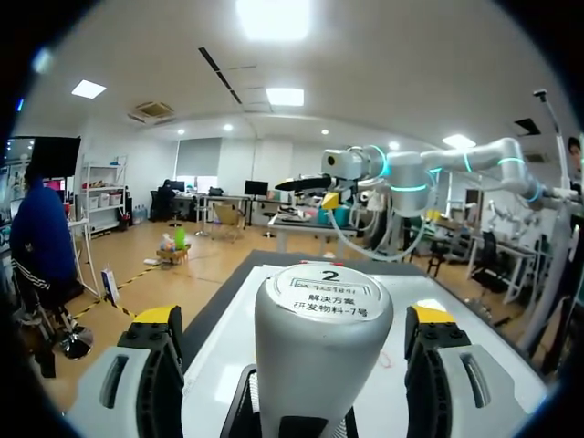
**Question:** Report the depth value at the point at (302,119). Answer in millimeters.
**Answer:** Roughly 3552 millimeters from the viewpoint.

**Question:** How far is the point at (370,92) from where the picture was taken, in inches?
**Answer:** Around 88.1 inches.

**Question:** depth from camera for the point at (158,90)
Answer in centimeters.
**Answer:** It's 193.9 centimeters away.

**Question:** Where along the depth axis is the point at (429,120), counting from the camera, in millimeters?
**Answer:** Looks like 2505 millimeters.

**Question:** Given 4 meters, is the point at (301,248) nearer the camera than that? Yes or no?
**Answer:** yes

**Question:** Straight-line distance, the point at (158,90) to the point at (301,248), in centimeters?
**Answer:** Estimated: 374.0 centimeters.

